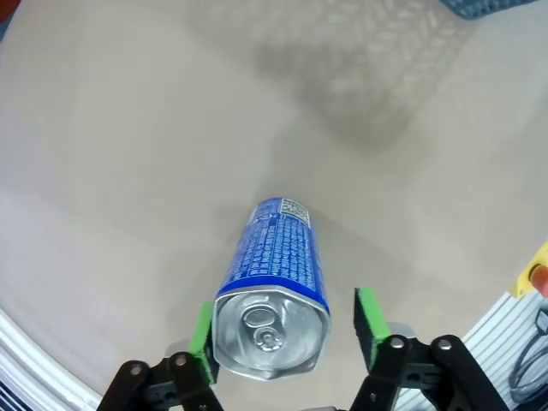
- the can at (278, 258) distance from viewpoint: 0.129 meters
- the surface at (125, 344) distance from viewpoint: 0.297 meters
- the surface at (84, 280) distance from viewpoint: 0.274 meters
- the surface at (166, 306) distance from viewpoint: 0.276 meters
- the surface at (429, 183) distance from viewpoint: 0.228 meters
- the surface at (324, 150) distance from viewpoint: 0.225 meters
